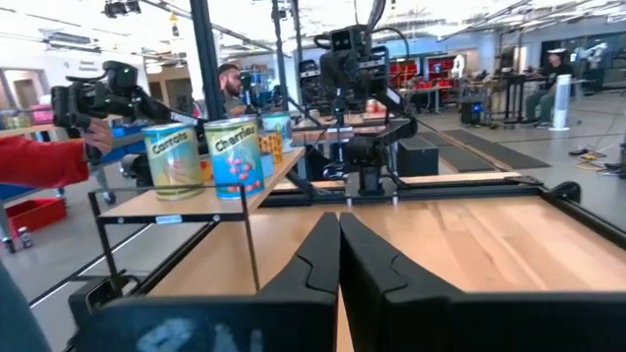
Operator: How far off is the shelf near (x=187, y=203) from the point at (x=246, y=286)?
Robot: roughly 0.16 m
Operator: is the point at (x=497, y=23) closer than 7 m to the camera
(Y/N)
Robot: Y
Operator: Of the point at (x=391, y=336) and the point at (x=246, y=286), which lies nearer to the camera?
Robot: the point at (x=391, y=336)
Operator: Distance of the shelf near (x=187, y=203) from the lens?
Robot: roughly 0.42 m
Operator: I want the one farther from the camera, the point at (x=576, y=25) or the point at (x=432, y=319).
Robot: the point at (x=576, y=25)
Operator: Compute the norm of the vector from the point at (x=600, y=128) to the point at (x=497, y=23).
Robot: roughly 2.19 m
